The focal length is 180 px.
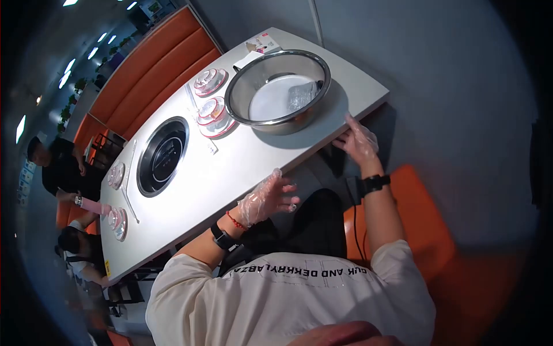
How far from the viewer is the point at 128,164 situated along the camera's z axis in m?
0.730

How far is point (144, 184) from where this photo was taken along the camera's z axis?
69.8 cm

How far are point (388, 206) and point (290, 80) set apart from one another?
1.463ft

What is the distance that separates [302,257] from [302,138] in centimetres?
28.3

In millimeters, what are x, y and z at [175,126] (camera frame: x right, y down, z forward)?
(-477, -184, 746)

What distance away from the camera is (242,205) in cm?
37.8

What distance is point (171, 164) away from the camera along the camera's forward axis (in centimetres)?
66.9

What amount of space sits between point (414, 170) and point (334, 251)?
41.0cm

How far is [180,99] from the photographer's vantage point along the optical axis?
0.743 metres

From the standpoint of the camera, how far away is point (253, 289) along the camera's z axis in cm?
18.5

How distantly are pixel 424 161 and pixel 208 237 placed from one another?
0.728 metres

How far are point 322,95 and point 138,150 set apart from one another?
907mm

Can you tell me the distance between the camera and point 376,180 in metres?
0.363

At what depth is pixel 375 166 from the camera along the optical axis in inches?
14.41

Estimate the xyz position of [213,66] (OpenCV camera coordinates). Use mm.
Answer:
(-312, -501, 769)

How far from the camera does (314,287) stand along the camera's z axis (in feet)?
0.681

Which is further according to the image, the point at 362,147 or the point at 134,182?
the point at 134,182

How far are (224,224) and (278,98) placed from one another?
1.211 ft

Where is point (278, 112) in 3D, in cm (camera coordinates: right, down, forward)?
(1.1, -14.1, 47.2)
